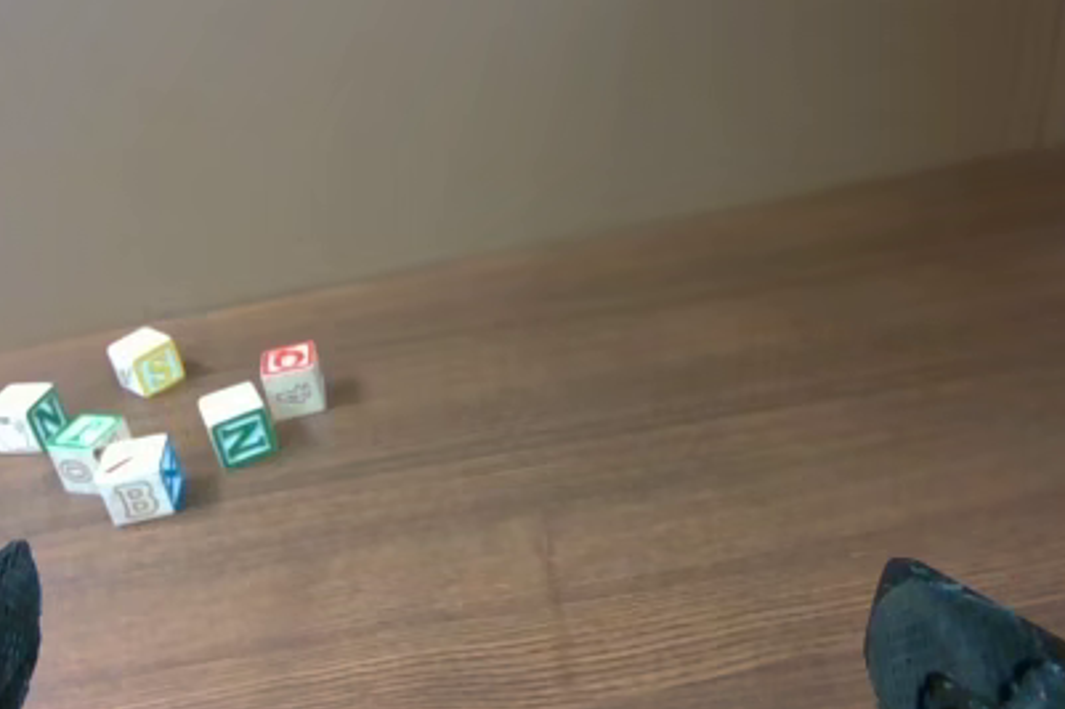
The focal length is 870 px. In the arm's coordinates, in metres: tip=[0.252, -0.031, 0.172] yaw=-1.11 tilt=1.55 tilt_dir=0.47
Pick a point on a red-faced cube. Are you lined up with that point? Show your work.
Red-faced cube: at (293, 381)
Where the gripper would land if lowered straight down: below the picture
Error right in the picture ≈ -0.118 m
Error up in the picture ≈ 0.334 m
Picture right, in the arm's axes = (cos(yaw), sin(yaw)) = (cos(-1.11), sin(-1.11)) = (0.445, -0.896)
Picture up, in the arm's axes = (-sin(yaw), cos(yaw)) = (0.896, 0.445)
Move = error right × picture right + error up × picture up = -0.118 × (0.445, -0.896) + 0.334 × (0.896, 0.445) = (0.247, 0.254) m
New position = tip + move = (0.252, -0.031) + (0.247, 0.254) = (0.499, 0.223) m
Distance to move = √(0.247² + 0.254²) = 0.354 m
Lined up (within 0.02 m)? 0.354 ≥ 0.02, so no
